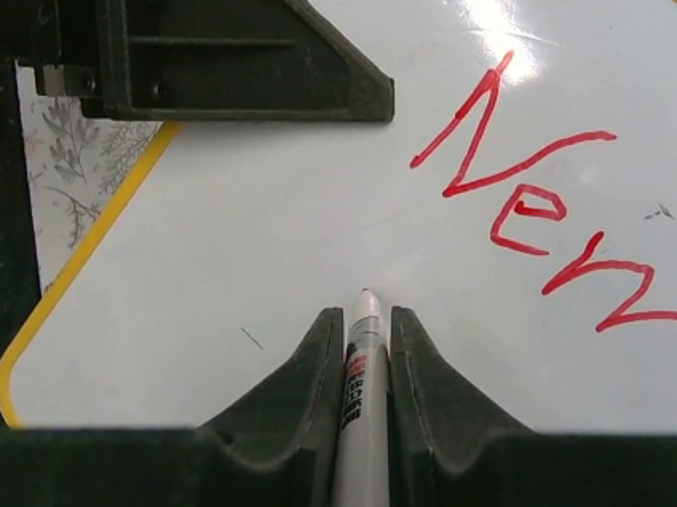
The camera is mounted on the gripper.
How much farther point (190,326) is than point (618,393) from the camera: 0.038m.
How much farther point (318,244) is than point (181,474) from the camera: 0.170m.
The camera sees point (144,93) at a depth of 0.194m.
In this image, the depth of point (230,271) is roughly 0.217m.
